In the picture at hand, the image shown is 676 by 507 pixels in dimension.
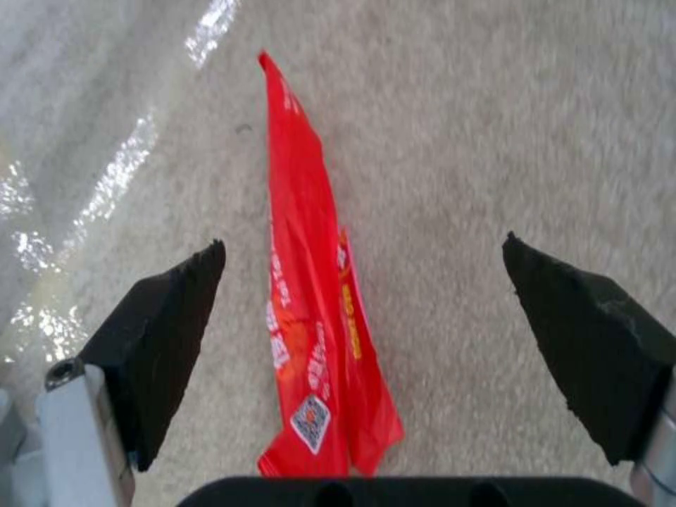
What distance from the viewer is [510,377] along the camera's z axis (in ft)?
0.540

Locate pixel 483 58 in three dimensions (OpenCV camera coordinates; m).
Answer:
(0.090, -0.092, 0.214)

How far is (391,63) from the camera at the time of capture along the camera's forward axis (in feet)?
0.788

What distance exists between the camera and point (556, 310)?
9.4 cm

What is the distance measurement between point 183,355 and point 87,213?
31.4 centimetres

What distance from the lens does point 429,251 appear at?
195mm

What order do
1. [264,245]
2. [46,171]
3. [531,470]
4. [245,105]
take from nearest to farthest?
[531,470], [264,245], [245,105], [46,171]

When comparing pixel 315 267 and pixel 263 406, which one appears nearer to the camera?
pixel 315 267

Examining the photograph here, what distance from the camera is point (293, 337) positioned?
168 mm

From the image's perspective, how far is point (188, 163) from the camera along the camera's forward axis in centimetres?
29.4

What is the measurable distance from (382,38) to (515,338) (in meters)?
0.178

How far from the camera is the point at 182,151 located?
0.989ft

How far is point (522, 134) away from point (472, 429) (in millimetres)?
124

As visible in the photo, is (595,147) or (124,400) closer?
(124,400)

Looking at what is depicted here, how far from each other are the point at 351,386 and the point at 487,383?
0.067 meters

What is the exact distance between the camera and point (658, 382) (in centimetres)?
6.8

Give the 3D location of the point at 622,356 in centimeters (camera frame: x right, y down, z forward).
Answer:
(6.1, 1.7, 7.4)

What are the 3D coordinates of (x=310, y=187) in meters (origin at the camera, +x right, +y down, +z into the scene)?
(-0.017, -0.028, 0.195)

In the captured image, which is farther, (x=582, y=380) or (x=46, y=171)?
(x=46, y=171)

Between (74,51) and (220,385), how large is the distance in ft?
1.379

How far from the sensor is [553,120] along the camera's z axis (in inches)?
7.42

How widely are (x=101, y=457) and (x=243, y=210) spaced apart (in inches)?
8.13

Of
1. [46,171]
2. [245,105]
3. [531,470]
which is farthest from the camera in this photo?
[46,171]
